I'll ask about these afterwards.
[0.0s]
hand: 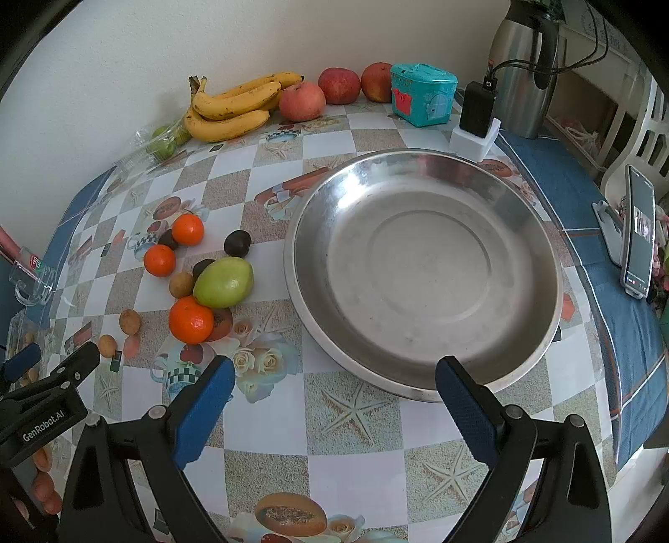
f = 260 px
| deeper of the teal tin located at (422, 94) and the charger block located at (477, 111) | teal tin |
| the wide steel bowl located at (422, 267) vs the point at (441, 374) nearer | point at (441, 374) |
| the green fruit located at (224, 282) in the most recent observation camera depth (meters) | 0.18 |
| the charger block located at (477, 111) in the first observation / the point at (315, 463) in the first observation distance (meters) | 0.38 |
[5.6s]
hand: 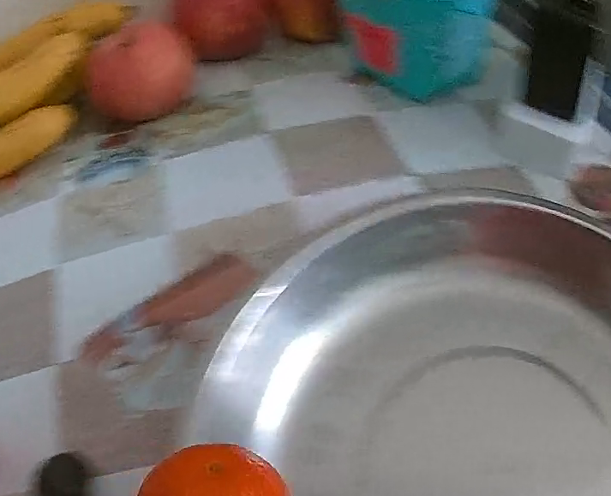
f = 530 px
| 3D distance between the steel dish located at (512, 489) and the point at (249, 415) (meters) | 0.11 |
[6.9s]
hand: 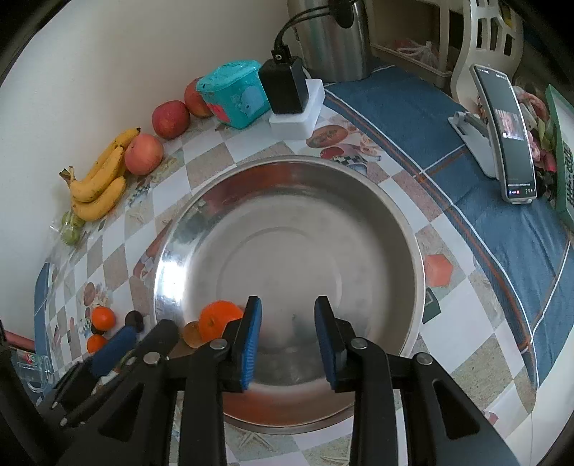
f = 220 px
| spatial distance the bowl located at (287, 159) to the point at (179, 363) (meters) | 0.18 |
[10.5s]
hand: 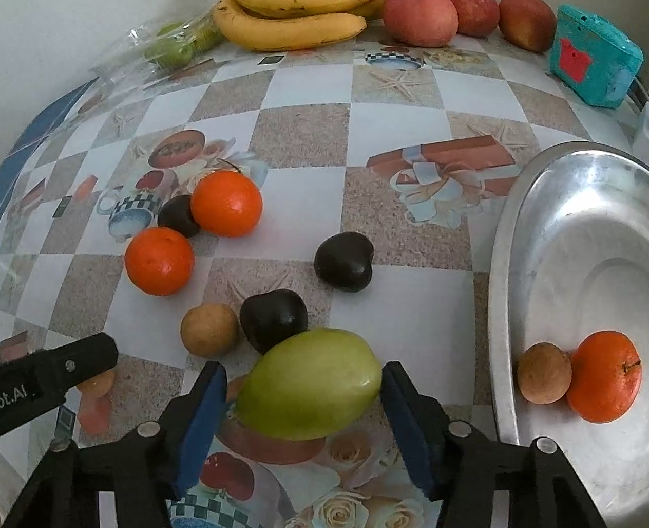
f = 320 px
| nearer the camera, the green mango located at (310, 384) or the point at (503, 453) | point at (503, 453) |
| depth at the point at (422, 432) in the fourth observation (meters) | 0.07 |
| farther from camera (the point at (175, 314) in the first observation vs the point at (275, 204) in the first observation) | point at (275, 204) in the first observation |
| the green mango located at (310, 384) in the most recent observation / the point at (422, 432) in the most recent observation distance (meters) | 0.04 |
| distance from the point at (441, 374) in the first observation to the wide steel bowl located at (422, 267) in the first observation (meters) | 0.12 |
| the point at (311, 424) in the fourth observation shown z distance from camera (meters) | 0.09 |
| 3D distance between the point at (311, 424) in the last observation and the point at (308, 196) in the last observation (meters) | 0.12 |
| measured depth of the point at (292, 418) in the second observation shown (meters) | 0.20 |
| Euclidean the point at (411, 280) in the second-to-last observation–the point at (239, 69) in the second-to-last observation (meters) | 0.30 |
